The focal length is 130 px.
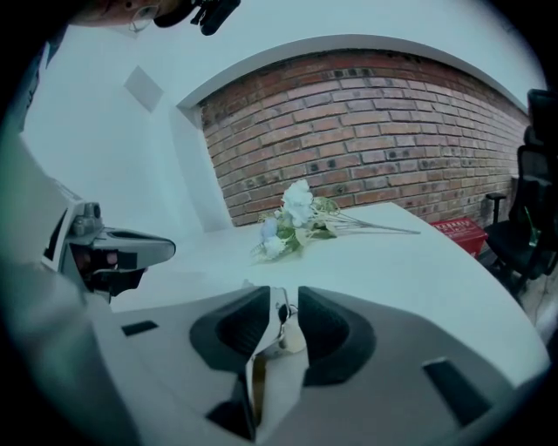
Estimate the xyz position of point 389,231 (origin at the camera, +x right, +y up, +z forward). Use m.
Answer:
(0.213, -0.018, 0.223)

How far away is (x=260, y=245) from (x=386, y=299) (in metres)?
0.264

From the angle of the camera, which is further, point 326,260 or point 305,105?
point 305,105

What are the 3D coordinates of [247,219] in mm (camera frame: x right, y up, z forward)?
(-201, 12, 720)

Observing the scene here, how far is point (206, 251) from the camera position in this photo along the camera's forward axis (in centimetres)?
35.8

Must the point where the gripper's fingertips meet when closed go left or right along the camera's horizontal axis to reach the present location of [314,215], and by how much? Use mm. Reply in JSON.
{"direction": "right", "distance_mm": 63}

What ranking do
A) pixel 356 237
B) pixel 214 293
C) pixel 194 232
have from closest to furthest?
pixel 214 293 → pixel 356 237 → pixel 194 232

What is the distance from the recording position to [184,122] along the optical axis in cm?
47.0

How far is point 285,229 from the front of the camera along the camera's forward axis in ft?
0.741

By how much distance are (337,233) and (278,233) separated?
0.128 metres

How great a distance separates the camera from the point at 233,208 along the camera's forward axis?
2.333ft

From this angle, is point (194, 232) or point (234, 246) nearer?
point (234, 246)

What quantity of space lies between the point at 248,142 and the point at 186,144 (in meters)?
0.309

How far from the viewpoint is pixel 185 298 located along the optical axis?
179 mm

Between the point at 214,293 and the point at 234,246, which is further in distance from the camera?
the point at 234,246

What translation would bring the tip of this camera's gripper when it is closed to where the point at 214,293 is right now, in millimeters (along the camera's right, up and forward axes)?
(-108, -67, 82)

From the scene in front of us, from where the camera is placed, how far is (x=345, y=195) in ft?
1.866

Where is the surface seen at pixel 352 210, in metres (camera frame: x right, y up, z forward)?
(0.208, 0.035, 0.366)

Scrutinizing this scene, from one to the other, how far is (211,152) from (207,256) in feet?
1.920

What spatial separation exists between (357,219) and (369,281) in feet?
0.643

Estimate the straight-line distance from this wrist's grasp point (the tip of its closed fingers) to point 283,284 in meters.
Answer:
0.085

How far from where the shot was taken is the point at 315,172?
1.834 feet

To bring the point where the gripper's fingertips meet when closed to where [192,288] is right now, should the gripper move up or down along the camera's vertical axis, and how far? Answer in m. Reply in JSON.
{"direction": "down", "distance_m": 0.074}

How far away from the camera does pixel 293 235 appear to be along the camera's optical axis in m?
0.213

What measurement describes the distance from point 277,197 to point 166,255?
540 millimetres

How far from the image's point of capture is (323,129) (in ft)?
1.590

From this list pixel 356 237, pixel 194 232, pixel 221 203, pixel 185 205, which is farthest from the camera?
pixel 221 203
